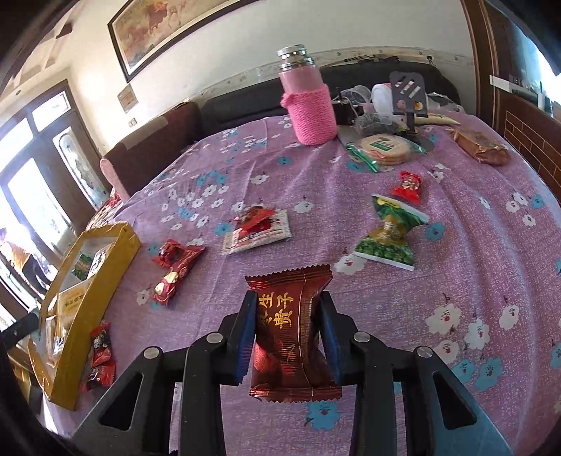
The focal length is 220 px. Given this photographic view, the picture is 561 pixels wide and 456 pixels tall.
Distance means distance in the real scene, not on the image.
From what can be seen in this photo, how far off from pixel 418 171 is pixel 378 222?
0.110 m

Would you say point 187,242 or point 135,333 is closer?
point 135,333

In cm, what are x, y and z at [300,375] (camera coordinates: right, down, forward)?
(0.7, 6.3, 8.7)

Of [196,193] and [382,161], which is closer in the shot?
[382,161]

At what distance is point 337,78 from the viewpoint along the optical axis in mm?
1035

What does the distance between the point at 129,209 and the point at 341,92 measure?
0.530 metres

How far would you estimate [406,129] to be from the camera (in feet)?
0.973

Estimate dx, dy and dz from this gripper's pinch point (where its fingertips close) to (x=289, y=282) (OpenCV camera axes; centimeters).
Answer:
(0.1, -1.5, -1.5)

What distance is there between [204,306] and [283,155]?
0.265m

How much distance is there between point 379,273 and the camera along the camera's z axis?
0.160 m

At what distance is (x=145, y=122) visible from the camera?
176.7cm

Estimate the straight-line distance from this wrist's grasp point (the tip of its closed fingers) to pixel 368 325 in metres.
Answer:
0.060

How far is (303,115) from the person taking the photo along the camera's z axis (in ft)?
1.040

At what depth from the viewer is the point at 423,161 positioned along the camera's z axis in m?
0.239

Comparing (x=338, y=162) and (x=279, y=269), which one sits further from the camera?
(x=338, y=162)

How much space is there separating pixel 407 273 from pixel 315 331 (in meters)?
0.098

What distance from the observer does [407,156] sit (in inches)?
9.76

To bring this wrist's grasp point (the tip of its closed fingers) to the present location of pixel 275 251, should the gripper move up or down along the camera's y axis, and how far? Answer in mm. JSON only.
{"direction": "up", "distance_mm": 27}

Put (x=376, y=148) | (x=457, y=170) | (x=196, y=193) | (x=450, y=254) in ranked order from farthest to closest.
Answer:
1. (x=196, y=193)
2. (x=376, y=148)
3. (x=457, y=170)
4. (x=450, y=254)

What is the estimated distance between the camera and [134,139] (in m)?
1.058

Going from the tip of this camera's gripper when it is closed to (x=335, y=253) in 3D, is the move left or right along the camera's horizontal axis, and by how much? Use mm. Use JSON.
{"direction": "right", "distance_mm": 42}

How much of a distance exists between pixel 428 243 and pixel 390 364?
0.142m

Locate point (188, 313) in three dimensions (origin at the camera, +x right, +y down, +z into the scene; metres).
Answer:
(-0.092, 0.068, 0.183)

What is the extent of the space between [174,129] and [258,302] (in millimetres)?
1753

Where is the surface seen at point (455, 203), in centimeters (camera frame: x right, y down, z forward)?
(18.1, -4.1, 17.7)

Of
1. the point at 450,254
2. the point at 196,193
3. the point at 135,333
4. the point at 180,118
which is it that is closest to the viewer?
the point at 450,254

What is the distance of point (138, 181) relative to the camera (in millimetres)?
1165
